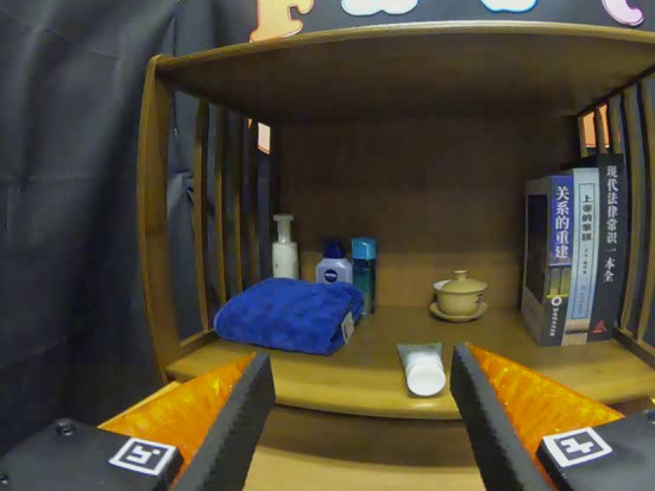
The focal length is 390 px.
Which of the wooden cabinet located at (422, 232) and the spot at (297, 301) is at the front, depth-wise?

spot at (297, 301)

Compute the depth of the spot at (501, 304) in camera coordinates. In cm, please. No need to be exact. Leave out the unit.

70

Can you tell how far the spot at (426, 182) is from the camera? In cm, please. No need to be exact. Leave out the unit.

71

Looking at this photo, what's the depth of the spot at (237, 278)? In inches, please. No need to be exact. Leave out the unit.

26

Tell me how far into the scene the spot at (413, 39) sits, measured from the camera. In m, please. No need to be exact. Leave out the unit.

0.33

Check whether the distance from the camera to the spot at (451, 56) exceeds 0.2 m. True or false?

true

